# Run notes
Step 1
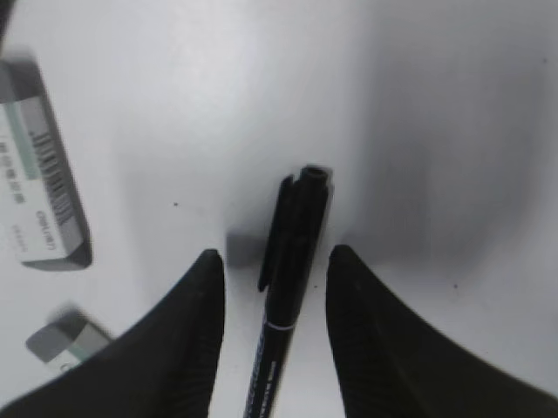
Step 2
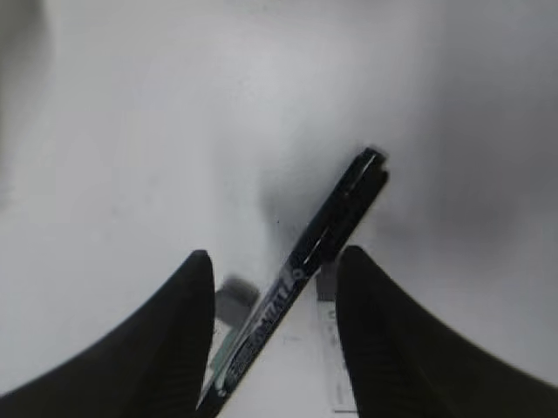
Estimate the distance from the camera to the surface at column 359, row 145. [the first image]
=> 0.110 m
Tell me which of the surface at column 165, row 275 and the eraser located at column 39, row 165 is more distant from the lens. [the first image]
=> the surface at column 165, row 275
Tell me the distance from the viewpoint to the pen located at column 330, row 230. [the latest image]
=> 0.151 m
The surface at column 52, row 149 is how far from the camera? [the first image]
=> 0.107 m
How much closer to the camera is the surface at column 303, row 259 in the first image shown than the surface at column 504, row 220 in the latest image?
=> 0.025 m
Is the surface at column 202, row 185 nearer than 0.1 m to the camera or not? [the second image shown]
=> no
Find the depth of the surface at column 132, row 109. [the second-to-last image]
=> 0.109 m
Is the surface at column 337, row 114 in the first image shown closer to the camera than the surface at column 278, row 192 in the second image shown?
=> yes
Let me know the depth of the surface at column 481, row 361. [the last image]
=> 0.069 m
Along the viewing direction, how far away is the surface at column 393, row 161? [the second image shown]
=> 0.143 m
